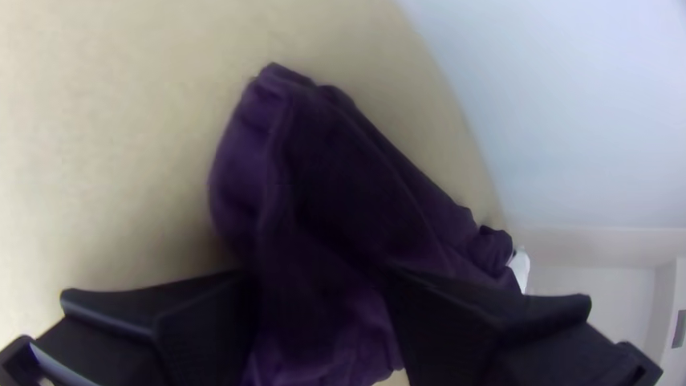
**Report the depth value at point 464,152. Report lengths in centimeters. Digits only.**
30.3

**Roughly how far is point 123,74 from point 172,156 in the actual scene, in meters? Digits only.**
0.034

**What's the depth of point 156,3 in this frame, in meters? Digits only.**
0.065

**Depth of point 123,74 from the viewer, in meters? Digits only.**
0.062

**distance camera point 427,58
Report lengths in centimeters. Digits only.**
22.5

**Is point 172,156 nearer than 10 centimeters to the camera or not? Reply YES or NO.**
YES

